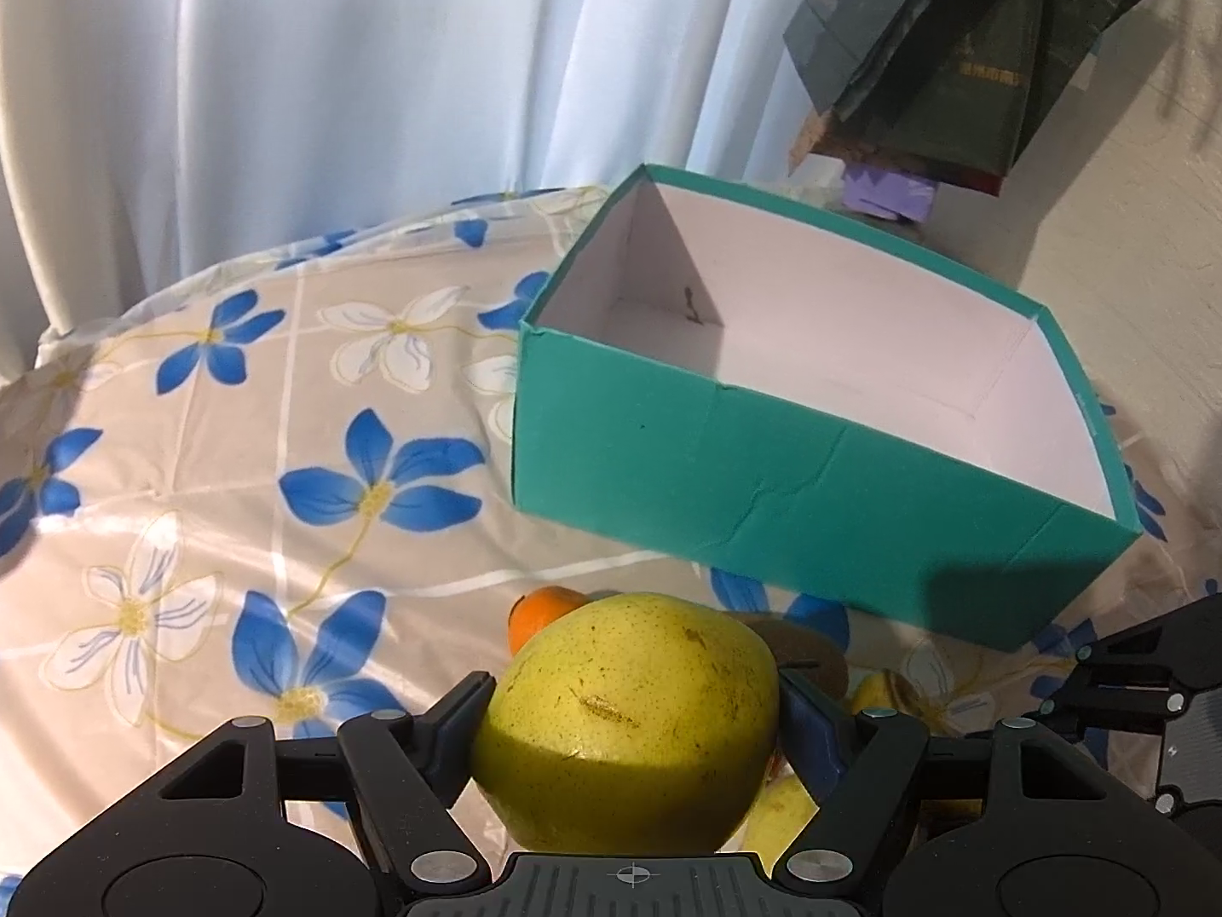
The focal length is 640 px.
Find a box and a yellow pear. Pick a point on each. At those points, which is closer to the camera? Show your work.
Box: at (925, 490), depth ~ 23.3 cm
Yellow pear: at (626, 732), depth ~ 9.9 cm
Depths: 9.9 < 23.3
Closer: yellow pear
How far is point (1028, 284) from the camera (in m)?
0.55
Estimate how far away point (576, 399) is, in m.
0.24
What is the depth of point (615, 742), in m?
0.10
